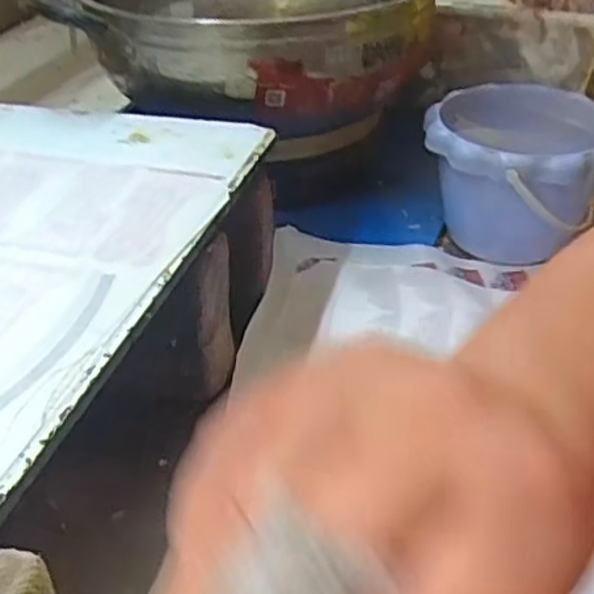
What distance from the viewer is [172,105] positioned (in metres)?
0.616

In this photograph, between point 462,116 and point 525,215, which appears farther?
point 462,116

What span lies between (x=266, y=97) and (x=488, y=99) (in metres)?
0.206

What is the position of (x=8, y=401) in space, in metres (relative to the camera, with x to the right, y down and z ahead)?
(-0.126, 0.046, 0.327)

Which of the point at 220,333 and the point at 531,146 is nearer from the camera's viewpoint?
the point at 220,333

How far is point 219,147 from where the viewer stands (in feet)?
1.697

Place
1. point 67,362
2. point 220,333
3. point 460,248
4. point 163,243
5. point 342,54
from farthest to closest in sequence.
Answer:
point 460,248 > point 342,54 > point 220,333 > point 163,243 > point 67,362

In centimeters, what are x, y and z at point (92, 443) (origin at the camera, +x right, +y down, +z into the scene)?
(-12.6, 9.1, 46.1)

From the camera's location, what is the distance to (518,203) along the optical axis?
572 millimetres

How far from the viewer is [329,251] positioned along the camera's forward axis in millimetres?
643

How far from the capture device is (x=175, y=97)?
604 millimetres

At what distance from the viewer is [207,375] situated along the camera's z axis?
0.484m

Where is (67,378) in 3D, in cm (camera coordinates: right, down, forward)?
(-10.5, 3.7, 34.1)

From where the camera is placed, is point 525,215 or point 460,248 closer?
point 525,215

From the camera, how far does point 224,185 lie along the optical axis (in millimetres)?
476

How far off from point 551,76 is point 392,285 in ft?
1.278

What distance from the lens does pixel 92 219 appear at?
0.451 meters

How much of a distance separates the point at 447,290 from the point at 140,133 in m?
0.263

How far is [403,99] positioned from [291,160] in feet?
0.898

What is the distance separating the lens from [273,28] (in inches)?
20.95

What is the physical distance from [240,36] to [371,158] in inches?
8.41

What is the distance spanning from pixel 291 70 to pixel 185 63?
0.081m

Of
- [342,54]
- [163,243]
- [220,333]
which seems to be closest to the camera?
[163,243]
